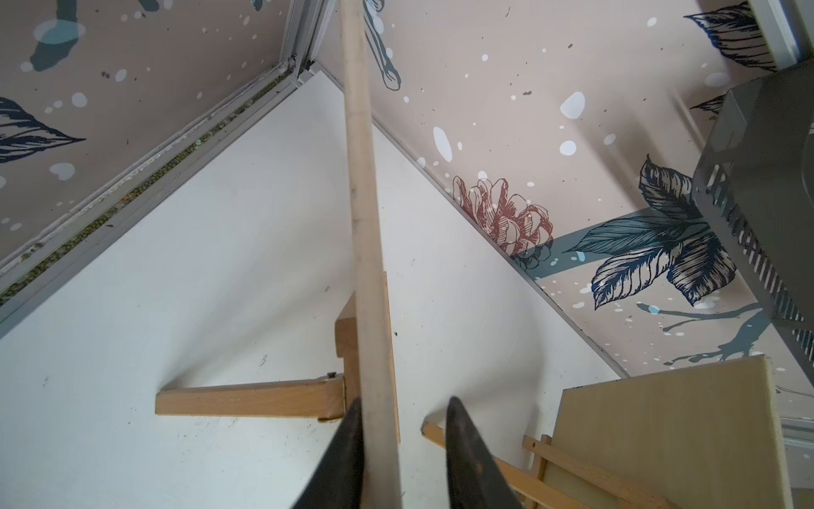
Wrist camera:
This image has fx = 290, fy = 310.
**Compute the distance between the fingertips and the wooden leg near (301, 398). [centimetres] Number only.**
11

